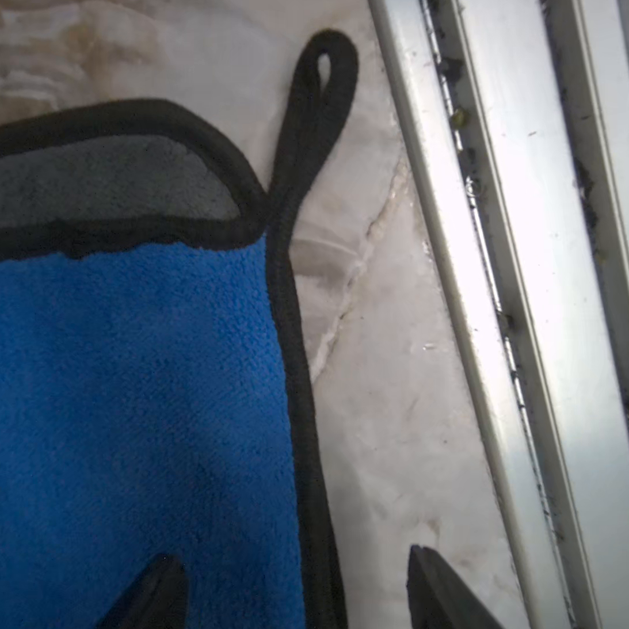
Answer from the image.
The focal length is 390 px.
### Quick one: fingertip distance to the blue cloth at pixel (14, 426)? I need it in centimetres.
9.5 cm

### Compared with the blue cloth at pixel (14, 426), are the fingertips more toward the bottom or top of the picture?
bottom

